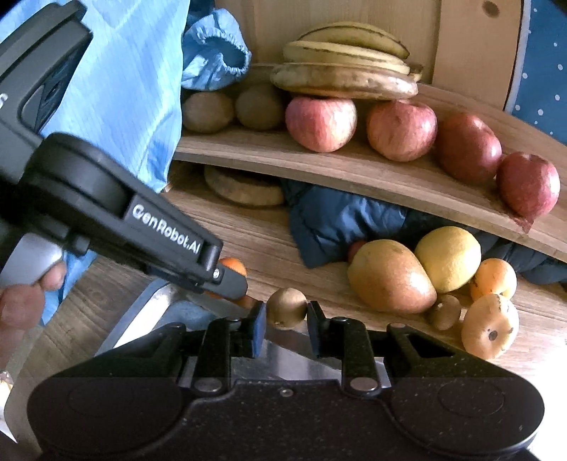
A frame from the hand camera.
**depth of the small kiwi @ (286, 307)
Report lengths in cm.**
Close to 13.8 cm.

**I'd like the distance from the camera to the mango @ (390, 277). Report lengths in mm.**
The mango @ (390, 277) sits about 170 mm away.

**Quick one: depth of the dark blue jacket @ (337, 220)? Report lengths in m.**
The camera is 0.220 m from the dark blue jacket @ (337, 220).

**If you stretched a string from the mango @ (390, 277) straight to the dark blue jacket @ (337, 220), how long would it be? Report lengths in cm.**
The distance is about 7.1 cm.

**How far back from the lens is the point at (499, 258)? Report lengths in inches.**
About 7.6 in.

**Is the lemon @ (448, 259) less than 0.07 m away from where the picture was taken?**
no

